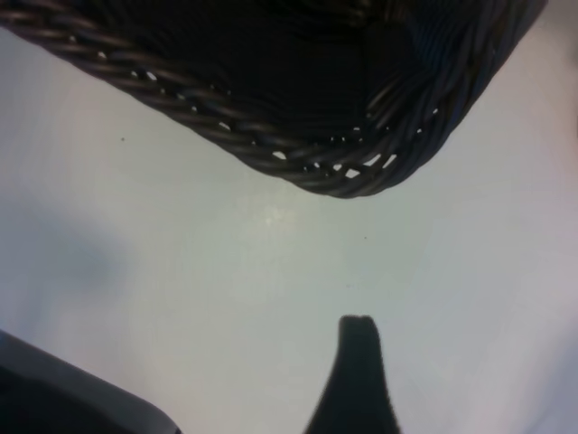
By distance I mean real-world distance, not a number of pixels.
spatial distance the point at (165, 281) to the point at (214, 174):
49 mm
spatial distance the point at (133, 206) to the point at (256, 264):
53 mm
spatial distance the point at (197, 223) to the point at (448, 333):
107 mm
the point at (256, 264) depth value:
182 mm
